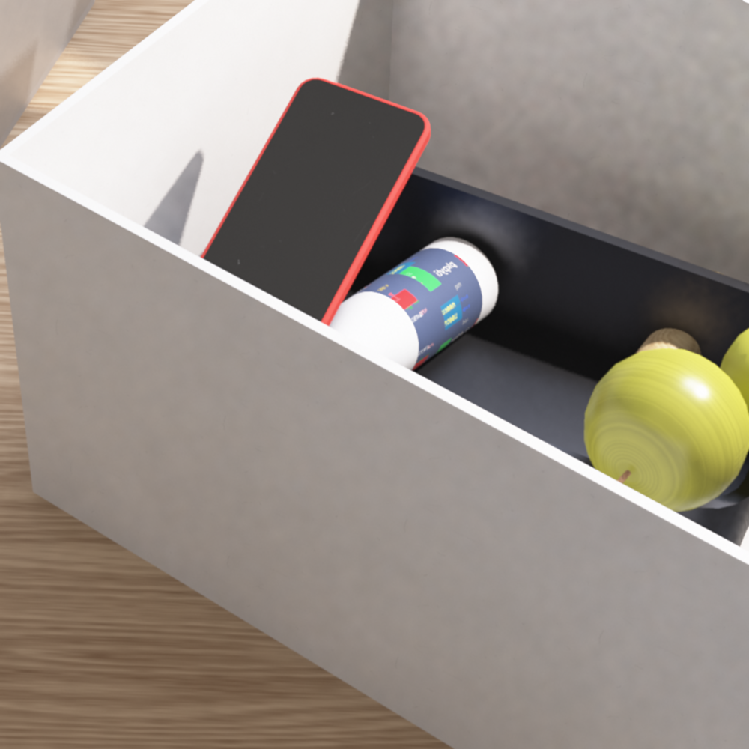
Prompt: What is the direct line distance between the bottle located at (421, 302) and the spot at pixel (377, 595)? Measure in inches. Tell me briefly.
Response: It comes to 6.4 inches.

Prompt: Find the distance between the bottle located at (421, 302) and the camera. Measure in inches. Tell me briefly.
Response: The depth is 42.6 inches.

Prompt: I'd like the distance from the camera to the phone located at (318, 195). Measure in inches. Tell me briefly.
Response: 40.9 inches, roughly.

